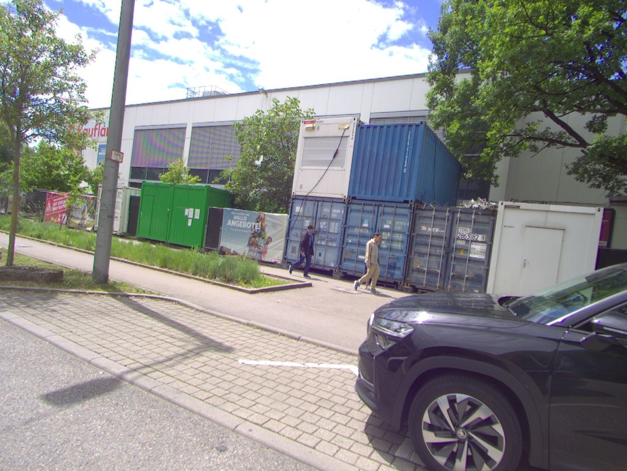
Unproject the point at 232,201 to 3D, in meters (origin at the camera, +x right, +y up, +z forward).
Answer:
(-3.97, 1.57, 18.97)

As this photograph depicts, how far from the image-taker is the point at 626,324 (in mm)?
2177

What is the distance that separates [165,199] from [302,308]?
45.2 ft

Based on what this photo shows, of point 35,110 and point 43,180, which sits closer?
point 35,110

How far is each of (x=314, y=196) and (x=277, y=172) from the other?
9.44 feet

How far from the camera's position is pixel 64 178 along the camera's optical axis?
34588 mm

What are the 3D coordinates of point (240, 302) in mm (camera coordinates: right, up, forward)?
(-1441, -1269, 7620)

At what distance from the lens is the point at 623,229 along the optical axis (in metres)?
19.4

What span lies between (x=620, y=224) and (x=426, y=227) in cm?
1379

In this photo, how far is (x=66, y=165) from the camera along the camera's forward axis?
33.5 meters

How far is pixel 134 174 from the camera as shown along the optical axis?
3593cm

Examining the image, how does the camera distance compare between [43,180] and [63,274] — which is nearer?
[63,274]

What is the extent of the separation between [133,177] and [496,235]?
33.7 meters

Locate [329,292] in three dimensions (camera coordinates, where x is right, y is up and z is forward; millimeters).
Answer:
(414, -1446, 10253)

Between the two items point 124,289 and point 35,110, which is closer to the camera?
point 124,289

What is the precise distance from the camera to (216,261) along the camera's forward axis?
33.8 feet

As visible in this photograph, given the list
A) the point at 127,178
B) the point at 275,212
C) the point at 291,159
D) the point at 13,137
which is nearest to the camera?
the point at 13,137

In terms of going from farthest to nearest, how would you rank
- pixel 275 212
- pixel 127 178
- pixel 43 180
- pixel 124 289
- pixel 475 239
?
1. pixel 127 178
2. pixel 43 180
3. pixel 275 212
4. pixel 475 239
5. pixel 124 289

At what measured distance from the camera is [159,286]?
8.18 metres

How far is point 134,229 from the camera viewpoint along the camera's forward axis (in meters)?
20.9

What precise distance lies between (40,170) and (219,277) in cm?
3123

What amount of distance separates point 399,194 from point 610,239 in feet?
45.6

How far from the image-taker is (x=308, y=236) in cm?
1296
